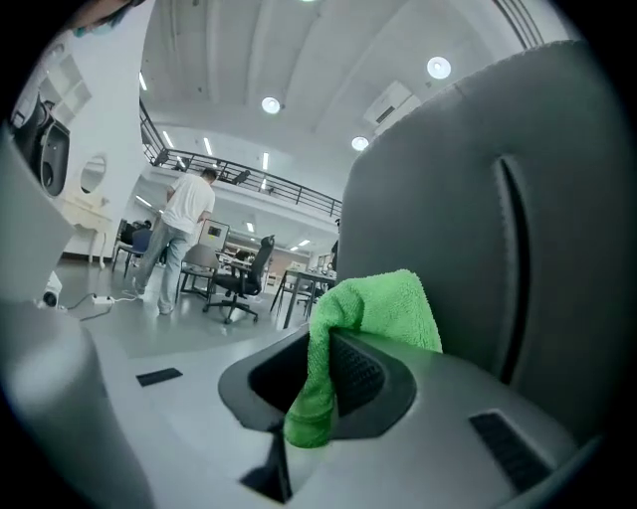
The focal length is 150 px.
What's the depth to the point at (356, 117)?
Roughly 3.84m
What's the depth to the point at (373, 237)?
Roughly 0.13m
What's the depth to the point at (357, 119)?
Roughly 3.91m
